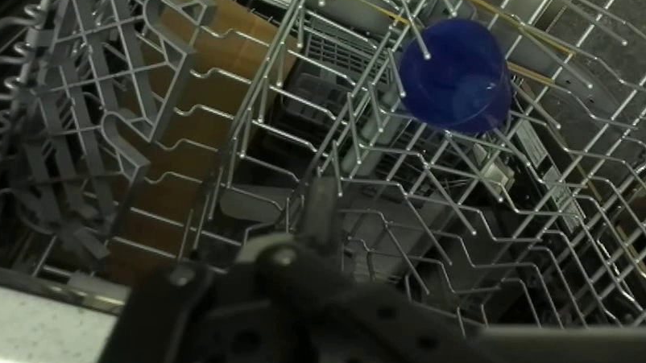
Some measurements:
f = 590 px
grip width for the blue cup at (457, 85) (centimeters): 7
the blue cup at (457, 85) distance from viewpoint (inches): 16
